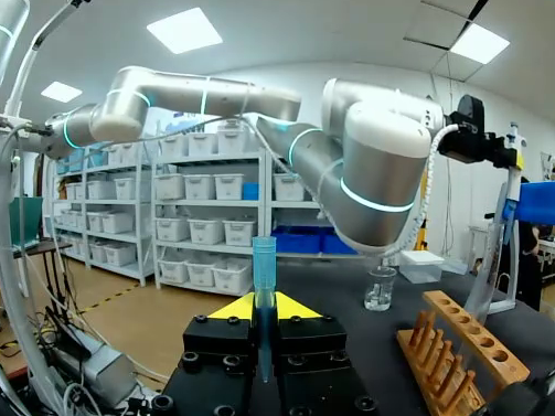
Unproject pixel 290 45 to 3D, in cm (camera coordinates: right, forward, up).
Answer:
(16.5, 208.0, 175.5)

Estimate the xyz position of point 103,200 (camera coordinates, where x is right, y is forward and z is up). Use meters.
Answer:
(-2.132, 2.276, 0.102)

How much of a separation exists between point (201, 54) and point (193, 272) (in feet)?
7.855

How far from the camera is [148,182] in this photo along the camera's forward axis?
95.05 inches

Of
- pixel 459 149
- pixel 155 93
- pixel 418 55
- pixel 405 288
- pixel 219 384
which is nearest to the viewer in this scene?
pixel 219 384

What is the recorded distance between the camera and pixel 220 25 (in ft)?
5.563

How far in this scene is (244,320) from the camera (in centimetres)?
9.0

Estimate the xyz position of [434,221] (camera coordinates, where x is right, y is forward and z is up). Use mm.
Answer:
(1761, 2184, -142)

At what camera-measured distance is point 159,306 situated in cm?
178.8

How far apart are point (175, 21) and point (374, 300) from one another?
96.23 inches

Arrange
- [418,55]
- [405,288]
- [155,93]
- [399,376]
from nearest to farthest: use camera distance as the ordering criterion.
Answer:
1. [399,376]
2. [155,93]
3. [405,288]
4. [418,55]

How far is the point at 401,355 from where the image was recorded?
10.21 inches

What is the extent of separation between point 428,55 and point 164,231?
3.472m

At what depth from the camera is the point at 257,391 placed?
0.214m

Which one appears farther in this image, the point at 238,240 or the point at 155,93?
the point at 238,240

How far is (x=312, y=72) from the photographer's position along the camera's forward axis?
7.789 ft

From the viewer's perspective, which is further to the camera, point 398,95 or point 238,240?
point 238,240

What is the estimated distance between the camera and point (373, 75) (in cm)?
226.2

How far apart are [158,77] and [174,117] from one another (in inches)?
101.76

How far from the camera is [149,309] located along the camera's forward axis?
1702mm

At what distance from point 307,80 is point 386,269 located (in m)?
2.521

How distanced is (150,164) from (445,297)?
2.728 m

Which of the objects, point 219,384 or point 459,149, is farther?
point 459,149
